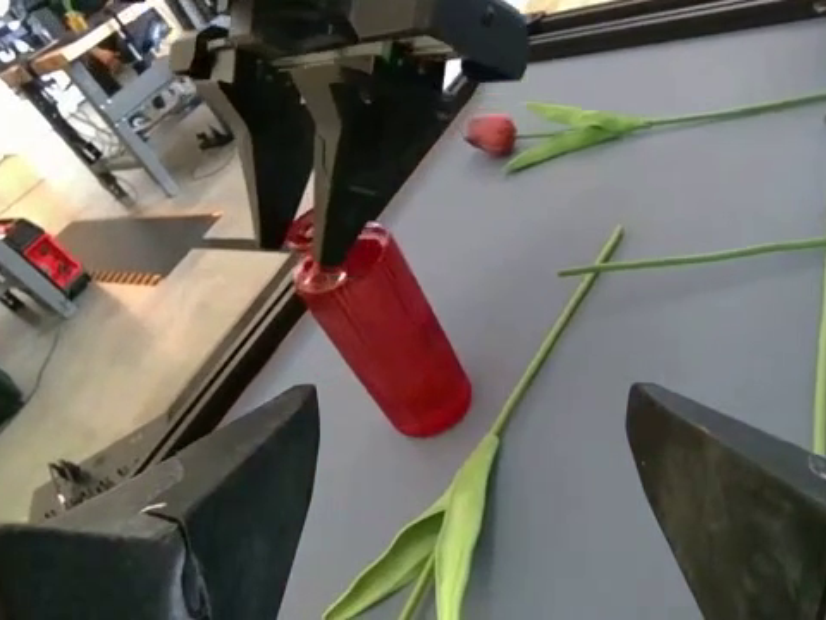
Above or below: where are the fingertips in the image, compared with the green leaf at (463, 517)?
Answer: Above
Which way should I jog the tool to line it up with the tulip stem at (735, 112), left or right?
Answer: Right
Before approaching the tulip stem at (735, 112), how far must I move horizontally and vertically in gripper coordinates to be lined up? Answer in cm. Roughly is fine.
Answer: Right by 22 centimeters and up by 6 centimeters
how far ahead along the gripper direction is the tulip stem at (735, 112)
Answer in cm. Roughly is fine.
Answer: 33 centimeters
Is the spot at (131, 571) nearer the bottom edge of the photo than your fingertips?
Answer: Yes
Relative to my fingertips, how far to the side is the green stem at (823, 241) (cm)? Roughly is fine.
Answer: Right by 21 centimeters
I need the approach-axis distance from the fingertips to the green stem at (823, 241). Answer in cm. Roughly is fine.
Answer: 20 centimeters
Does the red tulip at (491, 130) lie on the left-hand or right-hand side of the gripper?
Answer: Right
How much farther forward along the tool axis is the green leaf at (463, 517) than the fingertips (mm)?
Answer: 111 millimeters
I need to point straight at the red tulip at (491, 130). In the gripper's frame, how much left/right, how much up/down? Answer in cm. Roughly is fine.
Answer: Right by 5 centimeters and up by 4 centimeters
